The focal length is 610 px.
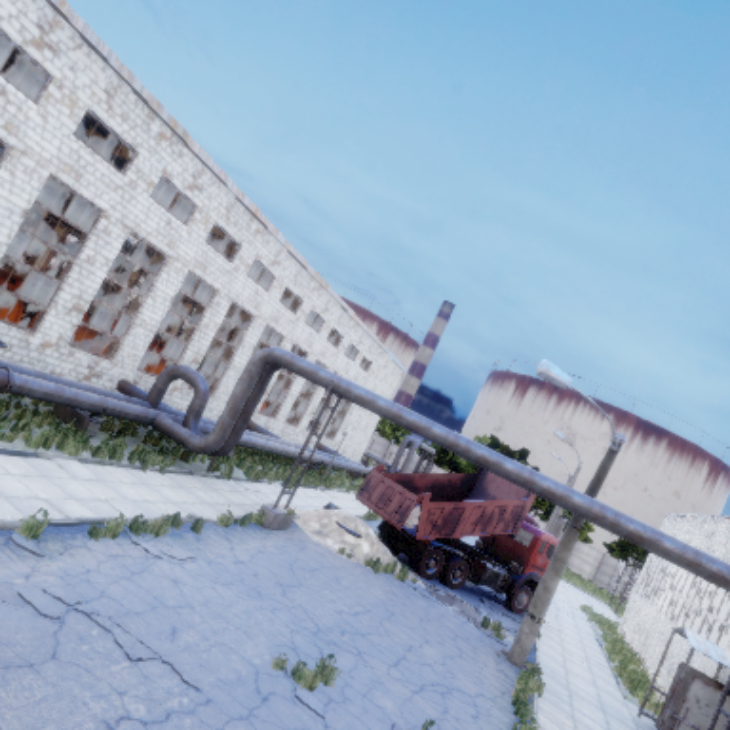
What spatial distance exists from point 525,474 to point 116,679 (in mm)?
12803

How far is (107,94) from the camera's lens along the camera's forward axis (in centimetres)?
1872

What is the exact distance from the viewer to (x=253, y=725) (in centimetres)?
879

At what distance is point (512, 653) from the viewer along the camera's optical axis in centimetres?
2019

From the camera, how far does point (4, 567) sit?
346 inches

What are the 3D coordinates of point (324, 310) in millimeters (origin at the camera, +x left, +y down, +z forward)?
(3085, -3897, 41473)

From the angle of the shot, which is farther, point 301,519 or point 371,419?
point 371,419

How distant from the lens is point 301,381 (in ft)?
141

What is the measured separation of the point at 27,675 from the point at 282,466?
83.7ft

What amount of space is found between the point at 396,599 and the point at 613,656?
1544 centimetres

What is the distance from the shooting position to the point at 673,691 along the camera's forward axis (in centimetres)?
2200

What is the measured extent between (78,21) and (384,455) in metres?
69.3

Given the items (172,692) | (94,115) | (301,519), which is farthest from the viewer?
(301,519)

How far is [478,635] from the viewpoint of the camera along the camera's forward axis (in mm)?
21239

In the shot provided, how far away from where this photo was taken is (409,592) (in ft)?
72.1

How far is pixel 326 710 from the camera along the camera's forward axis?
1044 centimetres

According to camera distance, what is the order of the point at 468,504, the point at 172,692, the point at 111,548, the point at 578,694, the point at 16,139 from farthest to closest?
the point at 468,504 > the point at 578,694 > the point at 16,139 > the point at 111,548 > the point at 172,692

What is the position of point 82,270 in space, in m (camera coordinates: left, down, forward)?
(10.53, -3.52, 21.03)

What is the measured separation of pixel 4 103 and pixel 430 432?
1591 centimetres

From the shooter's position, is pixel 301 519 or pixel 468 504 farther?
pixel 468 504

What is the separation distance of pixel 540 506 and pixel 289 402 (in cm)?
5014

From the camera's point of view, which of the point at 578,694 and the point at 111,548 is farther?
the point at 578,694

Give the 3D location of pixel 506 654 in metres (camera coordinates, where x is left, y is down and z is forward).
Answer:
(-4.11, 8.78, 20.61)
